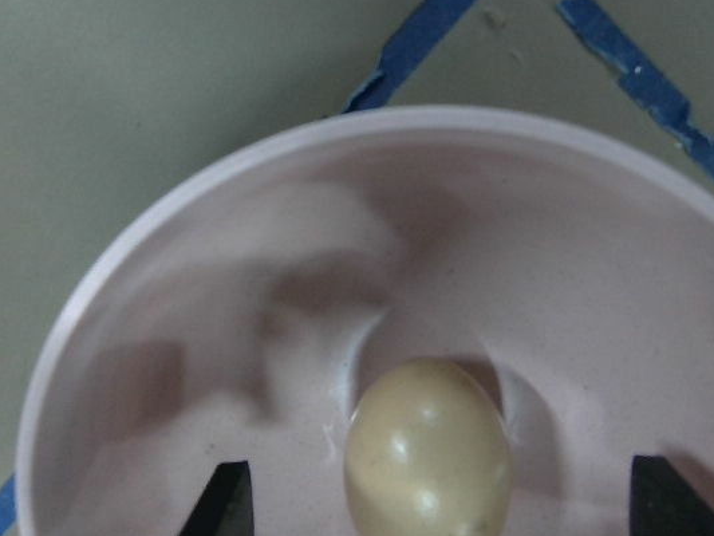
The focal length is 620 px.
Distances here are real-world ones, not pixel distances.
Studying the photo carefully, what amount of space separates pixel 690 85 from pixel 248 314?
12.9cm

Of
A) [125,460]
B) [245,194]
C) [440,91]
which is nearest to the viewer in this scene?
[245,194]

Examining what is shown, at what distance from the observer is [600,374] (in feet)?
0.527

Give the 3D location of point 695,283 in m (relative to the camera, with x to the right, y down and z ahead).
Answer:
(0.070, 0.003, 0.125)

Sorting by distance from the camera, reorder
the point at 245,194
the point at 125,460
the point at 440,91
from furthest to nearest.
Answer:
the point at 440,91, the point at 125,460, the point at 245,194

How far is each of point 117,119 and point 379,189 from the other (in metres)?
0.076

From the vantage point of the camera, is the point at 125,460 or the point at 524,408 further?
the point at 524,408

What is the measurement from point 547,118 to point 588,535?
4.40 inches

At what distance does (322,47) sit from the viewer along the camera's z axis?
159 mm

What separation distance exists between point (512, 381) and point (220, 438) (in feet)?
0.262

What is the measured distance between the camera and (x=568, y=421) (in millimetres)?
169

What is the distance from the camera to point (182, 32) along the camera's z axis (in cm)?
15.9

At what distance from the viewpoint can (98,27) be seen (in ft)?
0.525

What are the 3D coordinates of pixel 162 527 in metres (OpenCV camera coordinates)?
(-0.045, 0.060, 0.148)

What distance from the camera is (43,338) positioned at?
182 mm

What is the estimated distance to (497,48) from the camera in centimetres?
15.7

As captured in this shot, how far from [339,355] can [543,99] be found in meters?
0.088

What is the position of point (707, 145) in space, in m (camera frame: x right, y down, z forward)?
(0.094, -0.033, 0.160)

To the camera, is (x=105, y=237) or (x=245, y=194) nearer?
(x=245, y=194)

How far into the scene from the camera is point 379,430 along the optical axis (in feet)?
0.494

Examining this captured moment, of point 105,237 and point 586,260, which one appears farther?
point 105,237

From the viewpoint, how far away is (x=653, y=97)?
0.158 meters

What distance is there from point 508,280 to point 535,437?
4.7cm
